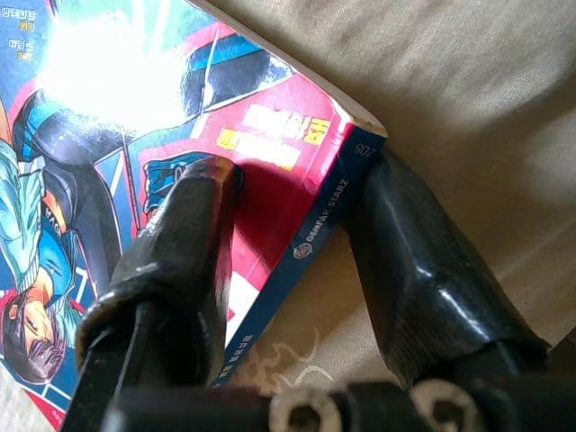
Is point (x=252, y=160) at a shallower depth than point (x=61, y=60)?

Yes

Is it the case that point (x=85, y=72) lies farther from the camera than point (x=221, y=41)?

Yes

distance point (x=61, y=60) and point (x=275, y=184)
Tell me briefly.

9.3 cm or so.

Find the distance between point (x=365, y=364) and the camera. Tell me briefly.

Around 10.1 cm.

What is the distance between point (x=221, y=41) and point (x=365, y=364), measured point to point? Tell me briefly.

The distance is about 9.7 cm.

Find the distance between point (x=275, y=184) and the camera. Tell me briefly.

Its depth is about 8.9 cm.

What's the straight distance from point (x=375, y=73) over to point (x=252, y=160)? Tell me briefly.

About 3.8 cm apart.

